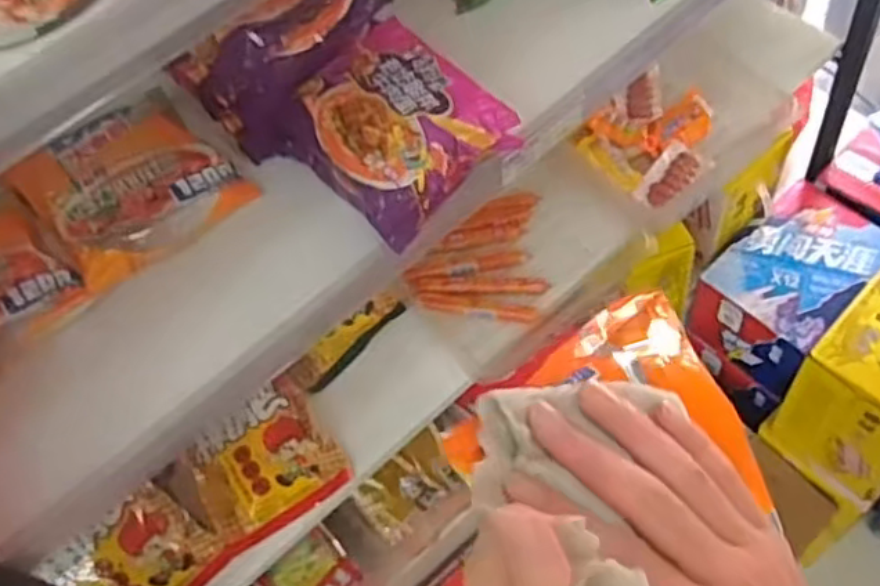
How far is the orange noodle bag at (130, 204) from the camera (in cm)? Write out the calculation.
Edge pixels: (49, 238), (206, 137)
Real size ≈ 16.3 cm
Size in pixels = √((206 - 49)² + (238 - 137)²) = 187 px
Focal length ≈ 850 px
Depth = focal length × real size / size in pixels = 850 × 16.3 / 187 = 74.1 cm
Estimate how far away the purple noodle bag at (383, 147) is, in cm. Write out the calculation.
Edge pixels: (318, 69), (457, 191)
Real size ≈ 16.0 cm
Size in pixels = √((457 - 318)² + (191 - 69)²) = 185 px
Depth = focal length × real size / size in pixels = 850 × 16.0 / 185 = 73.5 cm
